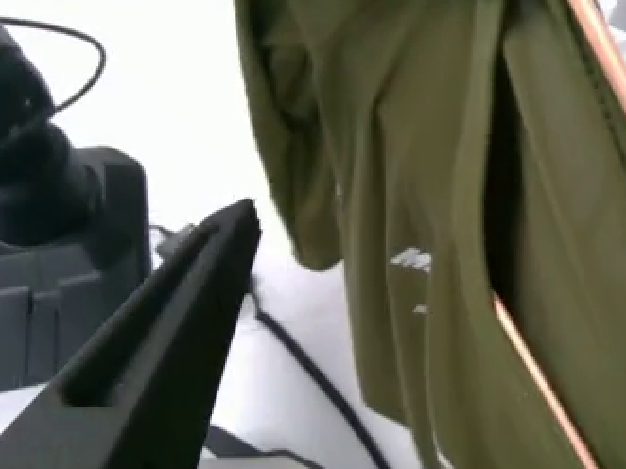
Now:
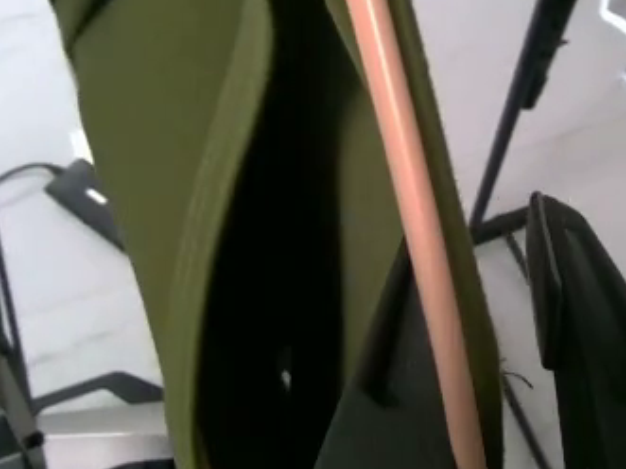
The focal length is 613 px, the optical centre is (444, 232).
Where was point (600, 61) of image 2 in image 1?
out of view
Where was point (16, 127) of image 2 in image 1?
hidden
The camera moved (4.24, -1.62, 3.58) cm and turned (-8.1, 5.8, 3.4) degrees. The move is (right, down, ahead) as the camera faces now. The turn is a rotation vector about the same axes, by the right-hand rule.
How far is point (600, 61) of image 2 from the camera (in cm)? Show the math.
In image 1: out of view, so can't triangulate
Estimated depth ≈ 149.4 cm
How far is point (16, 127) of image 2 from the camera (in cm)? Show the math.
In image 1: hidden, so can't triangulate
Estimated depth ≈ 126.9 cm
